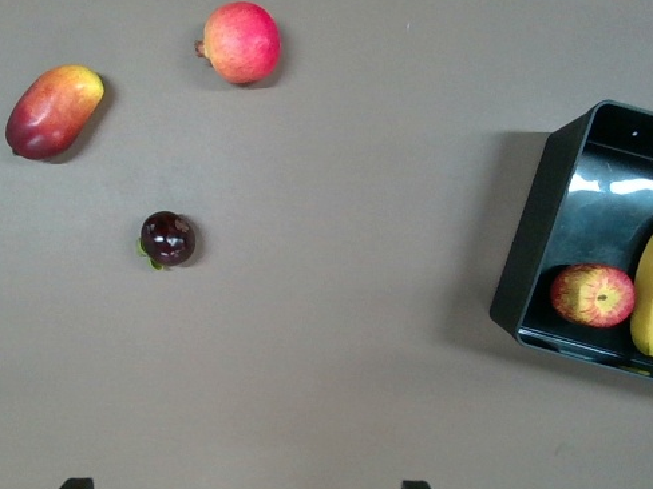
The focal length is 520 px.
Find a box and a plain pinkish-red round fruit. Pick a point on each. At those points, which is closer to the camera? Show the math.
Box: at (621, 166), depth ≈ 57.9 cm
Plain pinkish-red round fruit: at (241, 44), depth ≈ 50.5 cm
Comparison: 50.5 < 57.9
Closer to the camera: plain pinkish-red round fruit
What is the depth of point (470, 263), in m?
0.602
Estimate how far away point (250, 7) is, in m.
0.507
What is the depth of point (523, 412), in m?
0.629
